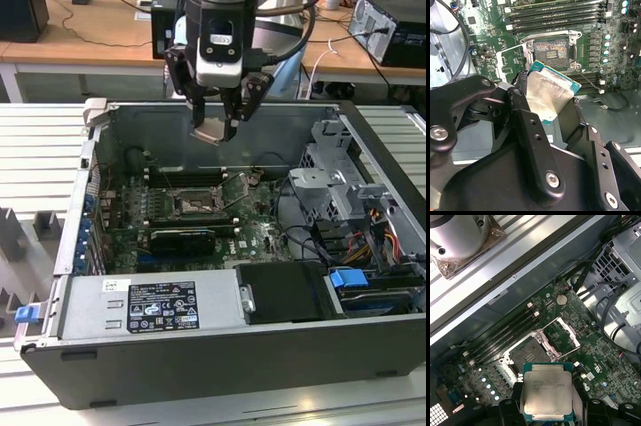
**How far away does the surface at (613, 345) sit from the point where this was shot?**
316 mm.

**what is distance of the surface at (445, 234) to the camera**
293 mm.

**If you measured straight from the green motherboard located at (605, 364) to the surface at (500, 375) with a ruler, what would you get?**
196 mm.

**How far off is the green motherboard located at (605, 364) from whoever took this picture?**
321 mm.

**Between the surface at (588, 405) and the surface at (500, 375), which is at greater depth?**
The surface at (500, 375).

